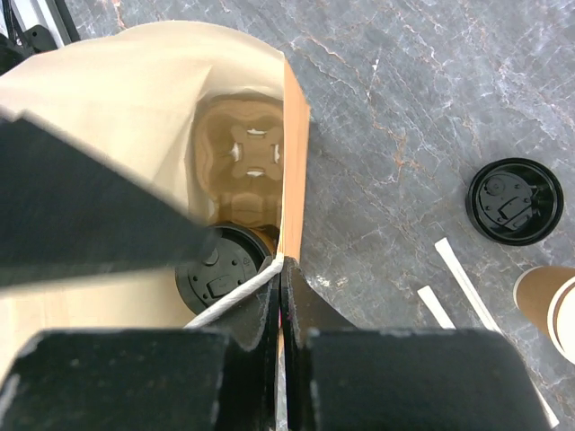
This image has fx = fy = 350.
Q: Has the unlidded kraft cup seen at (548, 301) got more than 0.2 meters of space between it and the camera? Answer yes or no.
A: Yes
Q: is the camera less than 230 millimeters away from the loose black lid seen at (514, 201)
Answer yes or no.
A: No
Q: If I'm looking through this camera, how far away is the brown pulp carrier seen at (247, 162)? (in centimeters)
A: The depth is 31.3 centimeters.
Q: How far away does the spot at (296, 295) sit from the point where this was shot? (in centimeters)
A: It's about 9.9 centimeters away.
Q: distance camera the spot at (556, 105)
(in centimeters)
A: Roughly 37.3 centimeters from the viewpoint.
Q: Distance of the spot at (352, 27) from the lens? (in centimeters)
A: 39.9 centimeters from the camera.
